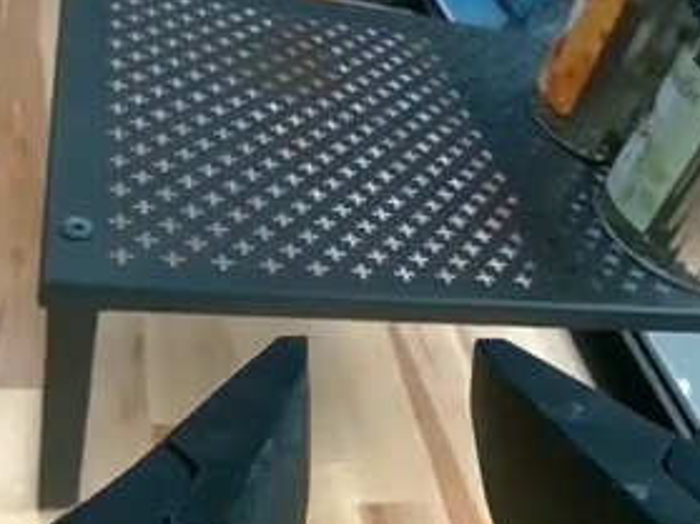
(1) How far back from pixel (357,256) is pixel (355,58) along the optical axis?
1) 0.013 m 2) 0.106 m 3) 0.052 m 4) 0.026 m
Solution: 2)
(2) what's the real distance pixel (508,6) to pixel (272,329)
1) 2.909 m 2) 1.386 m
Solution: 1)
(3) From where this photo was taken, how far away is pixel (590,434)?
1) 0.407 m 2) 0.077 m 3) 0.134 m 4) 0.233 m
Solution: 2)
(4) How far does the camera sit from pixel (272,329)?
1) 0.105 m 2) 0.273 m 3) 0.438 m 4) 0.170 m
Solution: 3)
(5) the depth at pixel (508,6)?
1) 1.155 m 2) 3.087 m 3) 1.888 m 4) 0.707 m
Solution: 2)
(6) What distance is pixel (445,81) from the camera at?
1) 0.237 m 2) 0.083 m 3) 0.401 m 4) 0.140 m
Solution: 3)
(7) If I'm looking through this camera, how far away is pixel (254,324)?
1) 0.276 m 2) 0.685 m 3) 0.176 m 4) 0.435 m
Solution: 4)
